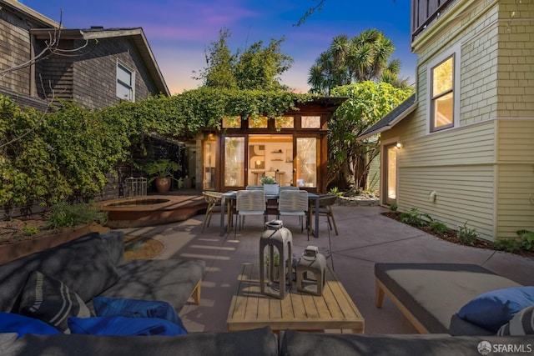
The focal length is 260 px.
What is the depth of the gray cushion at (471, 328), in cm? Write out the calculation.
Endpoints: (452, 315), (493, 335)
Physical size ~ 20.8 cm
Apparent size = sqrt((493 - 452)**2 + (335 - 315)**2) = 46 px
Distance from the camera = focal length * physical size / apparent size = 260 * 20.8 / 46 = 117.6 cm
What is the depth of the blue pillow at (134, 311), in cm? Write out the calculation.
Endpoints: (92, 302), (182, 320)
Physical size ~ 36.4 cm
Apparent size = sqrt((182 - 92)**2 + (320 - 302)**2) = 92 px
Distance from the camera = focal length * physical size / apparent size = 260 * 36.4 / 92 = 102.9 cm
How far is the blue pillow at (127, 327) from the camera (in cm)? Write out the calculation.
Endpoints: (68, 327), (184, 328)
Physical size ~ 36.5 cm
Apparent size = sqrt((184 - 68)**2 + (328 - 327)**2) = 116 px
Distance from the camera = focal length * physical size / apparent size = 260 * 36.5 / 116 = 81.8 cm
